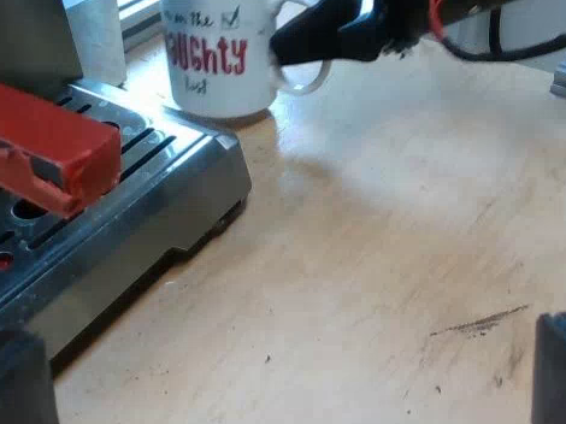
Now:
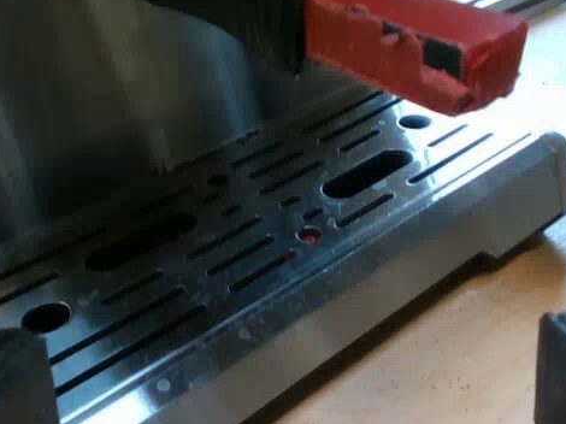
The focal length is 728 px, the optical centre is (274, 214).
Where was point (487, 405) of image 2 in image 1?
[183, 386]
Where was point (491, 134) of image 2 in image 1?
[174, 137]
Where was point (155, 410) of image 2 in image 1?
out of view
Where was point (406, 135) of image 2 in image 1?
hidden
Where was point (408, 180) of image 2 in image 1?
hidden
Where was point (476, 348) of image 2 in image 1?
[173, 335]
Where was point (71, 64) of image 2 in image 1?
out of view
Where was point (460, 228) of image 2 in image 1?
[148, 231]
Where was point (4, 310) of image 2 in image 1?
out of view
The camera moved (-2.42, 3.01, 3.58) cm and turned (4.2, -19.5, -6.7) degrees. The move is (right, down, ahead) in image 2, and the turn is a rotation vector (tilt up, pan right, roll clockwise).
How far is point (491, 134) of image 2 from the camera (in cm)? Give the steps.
Same point in image 1: (174, 137)
Lens distortion: small
Without the rotation = (174, 137) rotated by (-4.2, 19.5, 6.7) degrees = (431, 194)
Disparity in x = 431 - 491 = -60 px
Pixels from centre = 431 - 274 = 157 px
Depth = (focal length * move right - pixels from centre * move ahead) / disparity = (728 * (-2.42) - 157 * 3.58) / (-60) = (-1761.76 - 562.06) / (-60) = -2323.82 / (-60) = 38.7 cm
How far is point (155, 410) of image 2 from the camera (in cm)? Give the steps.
Same point in image 1: out of view, so can't triangulate
Depth by eye ≈ 25.4 cm
